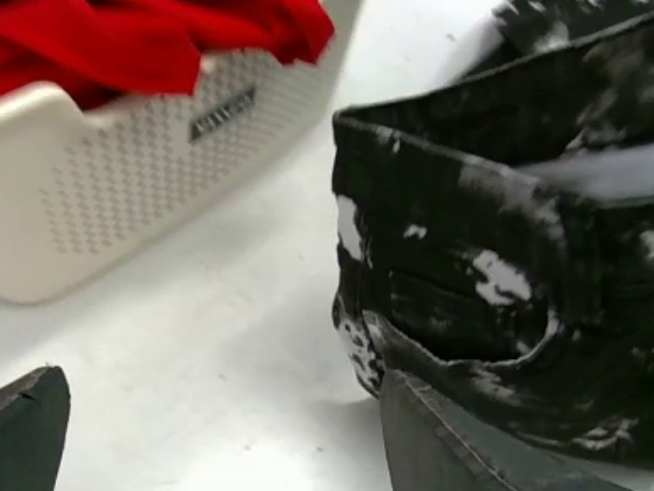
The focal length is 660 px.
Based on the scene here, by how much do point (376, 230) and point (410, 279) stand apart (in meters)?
0.026

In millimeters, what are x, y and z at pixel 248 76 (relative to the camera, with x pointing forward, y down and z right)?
(424, -105, -50)

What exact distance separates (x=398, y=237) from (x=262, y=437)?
197 mm

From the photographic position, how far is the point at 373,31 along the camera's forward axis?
65.5cm

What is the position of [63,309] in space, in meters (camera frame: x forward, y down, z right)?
(0.445, 0.044, -0.185)

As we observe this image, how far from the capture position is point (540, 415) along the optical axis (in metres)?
0.301

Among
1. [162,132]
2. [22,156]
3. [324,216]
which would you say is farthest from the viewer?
[324,216]

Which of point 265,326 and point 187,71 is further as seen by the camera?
point 265,326

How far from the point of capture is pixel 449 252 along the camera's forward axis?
0.913ft

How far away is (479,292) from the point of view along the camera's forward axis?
281 millimetres

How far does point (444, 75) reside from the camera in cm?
63.5

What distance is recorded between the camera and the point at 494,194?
0.256 m

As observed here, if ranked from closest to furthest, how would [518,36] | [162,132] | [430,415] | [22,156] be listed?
1. [430,415]
2. [22,156]
3. [162,132]
4. [518,36]

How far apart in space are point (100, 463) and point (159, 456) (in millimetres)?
37

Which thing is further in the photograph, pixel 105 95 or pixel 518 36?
pixel 518 36

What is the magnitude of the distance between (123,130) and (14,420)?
0.280m

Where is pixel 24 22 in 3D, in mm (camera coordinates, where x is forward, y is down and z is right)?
(337, -115, -156)

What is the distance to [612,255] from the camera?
0.246m

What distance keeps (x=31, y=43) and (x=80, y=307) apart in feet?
0.618

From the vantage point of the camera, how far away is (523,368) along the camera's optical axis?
0.934ft

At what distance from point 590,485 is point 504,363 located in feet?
0.683

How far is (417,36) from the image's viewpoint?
65.9 cm
